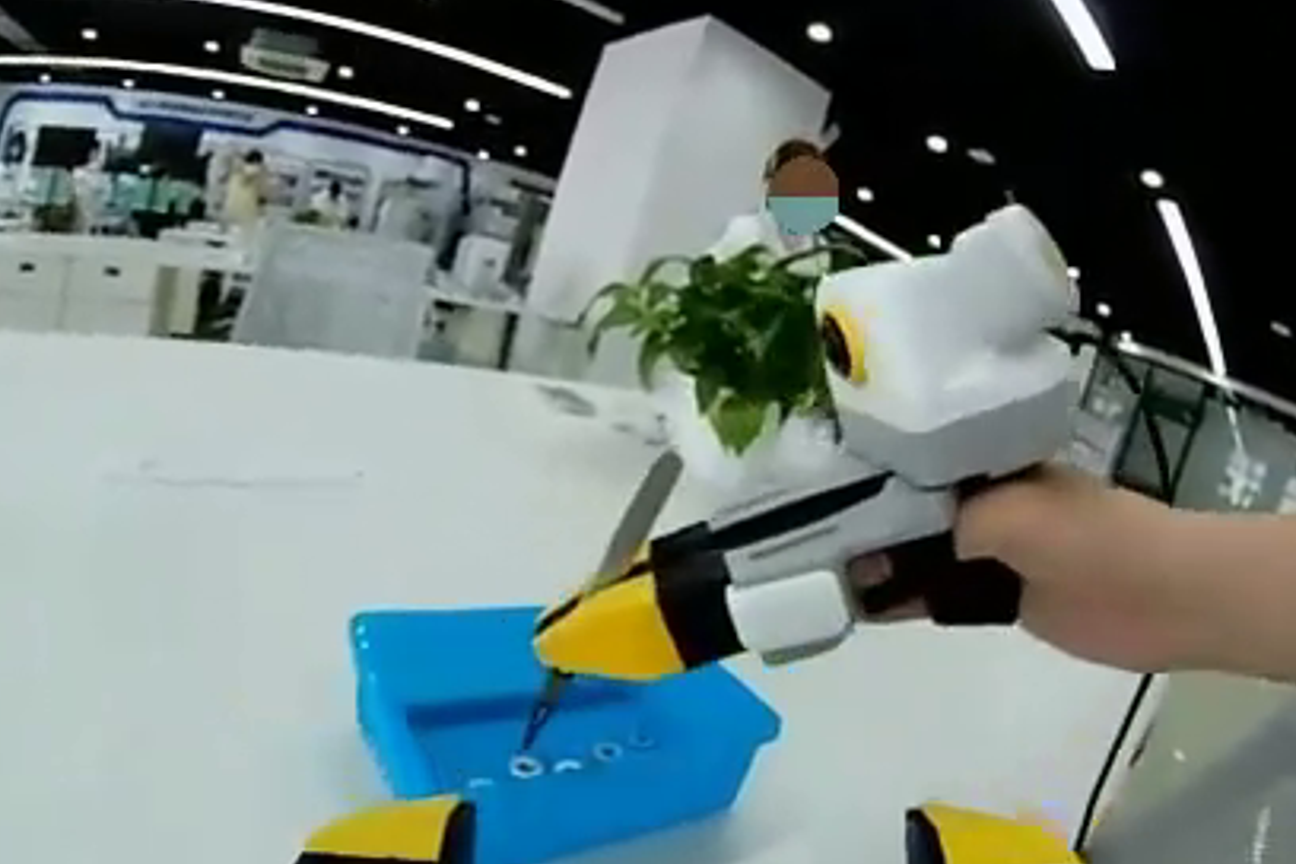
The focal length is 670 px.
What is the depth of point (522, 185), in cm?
471.1
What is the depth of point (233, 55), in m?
3.33
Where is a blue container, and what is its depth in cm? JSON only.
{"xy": [636, 760], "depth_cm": 24.0}
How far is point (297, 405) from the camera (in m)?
0.68
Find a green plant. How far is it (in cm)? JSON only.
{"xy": [729, 322], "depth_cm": 75.0}
